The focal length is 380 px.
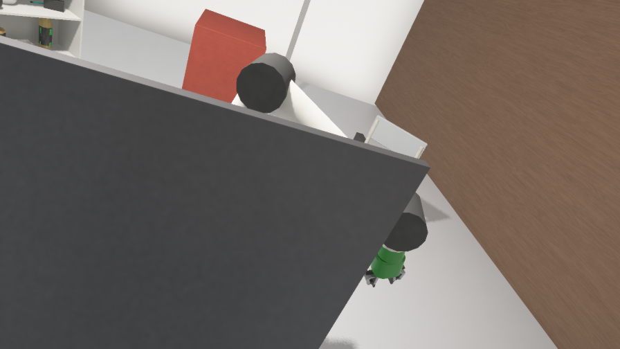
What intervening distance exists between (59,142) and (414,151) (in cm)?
244.4

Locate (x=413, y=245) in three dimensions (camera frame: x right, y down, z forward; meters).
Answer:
(0.214, 0.147, 0.783)

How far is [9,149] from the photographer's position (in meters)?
0.486

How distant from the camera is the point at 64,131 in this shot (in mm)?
481

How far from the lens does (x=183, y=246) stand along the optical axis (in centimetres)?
60.7

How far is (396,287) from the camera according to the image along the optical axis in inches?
101.77

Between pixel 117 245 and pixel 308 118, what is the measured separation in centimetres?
40.3

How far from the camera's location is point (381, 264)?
878mm

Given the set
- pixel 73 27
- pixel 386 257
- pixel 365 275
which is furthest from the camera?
pixel 73 27

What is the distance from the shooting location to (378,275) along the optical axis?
90.3 cm

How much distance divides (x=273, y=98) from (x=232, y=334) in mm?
470

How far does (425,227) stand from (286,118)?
13.92 inches

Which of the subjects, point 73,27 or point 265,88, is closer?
point 265,88

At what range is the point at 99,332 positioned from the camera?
0.696 metres

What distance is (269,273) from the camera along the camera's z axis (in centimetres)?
66.3

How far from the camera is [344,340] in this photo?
2059 mm

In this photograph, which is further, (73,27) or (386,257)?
(73,27)

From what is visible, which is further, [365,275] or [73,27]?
[73,27]

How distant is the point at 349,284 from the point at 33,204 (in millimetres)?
522

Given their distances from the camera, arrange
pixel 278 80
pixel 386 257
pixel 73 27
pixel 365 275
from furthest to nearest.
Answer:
pixel 73 27 → pixel 365 275 → pixel 386 257 → pixel 278 80

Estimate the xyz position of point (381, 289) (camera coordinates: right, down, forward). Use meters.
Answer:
(0.477, 0.762, 2.514)

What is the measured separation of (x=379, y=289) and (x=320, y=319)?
1865mm

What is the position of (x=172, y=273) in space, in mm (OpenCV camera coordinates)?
(-231, 166, 637)
